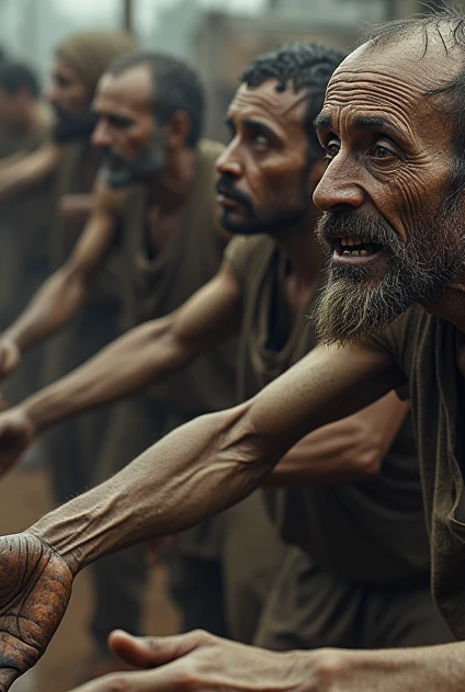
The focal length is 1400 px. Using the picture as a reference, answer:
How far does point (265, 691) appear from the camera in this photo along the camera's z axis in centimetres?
144

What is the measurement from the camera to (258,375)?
3167mm

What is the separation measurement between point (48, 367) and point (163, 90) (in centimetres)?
188

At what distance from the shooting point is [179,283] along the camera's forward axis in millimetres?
4449

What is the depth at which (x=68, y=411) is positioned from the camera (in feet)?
10.4

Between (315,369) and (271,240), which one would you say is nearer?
(315,369)

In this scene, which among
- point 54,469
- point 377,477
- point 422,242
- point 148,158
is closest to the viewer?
point 422,242

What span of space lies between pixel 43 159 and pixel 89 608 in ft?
7.01

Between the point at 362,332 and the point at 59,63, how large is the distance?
4294 mm

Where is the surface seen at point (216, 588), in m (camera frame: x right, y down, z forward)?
(-0.05, 0.80, 4.61)

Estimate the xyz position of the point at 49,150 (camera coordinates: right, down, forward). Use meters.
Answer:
(-0.85, -0.91, 6.60)

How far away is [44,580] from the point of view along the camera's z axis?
1983 mm

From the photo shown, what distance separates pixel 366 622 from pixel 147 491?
1.05 metres

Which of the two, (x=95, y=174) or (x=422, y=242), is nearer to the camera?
(x=422, y=242)

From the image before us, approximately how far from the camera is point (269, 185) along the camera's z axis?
3.22m

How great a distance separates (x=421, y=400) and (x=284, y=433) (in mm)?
252

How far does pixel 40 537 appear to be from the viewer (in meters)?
2.06

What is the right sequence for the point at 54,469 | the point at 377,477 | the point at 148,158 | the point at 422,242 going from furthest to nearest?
1. the point at 54,469
2. the point at 148,158
3. the point at 377,477
4. the point at 422,242

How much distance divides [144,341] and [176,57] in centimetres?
180

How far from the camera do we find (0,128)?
29.8 feet

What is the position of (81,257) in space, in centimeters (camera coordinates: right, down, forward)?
(-50, -29, 466)

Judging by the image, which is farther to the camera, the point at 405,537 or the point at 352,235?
the point at 405,537

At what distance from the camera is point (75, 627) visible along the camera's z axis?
5621 millimetres
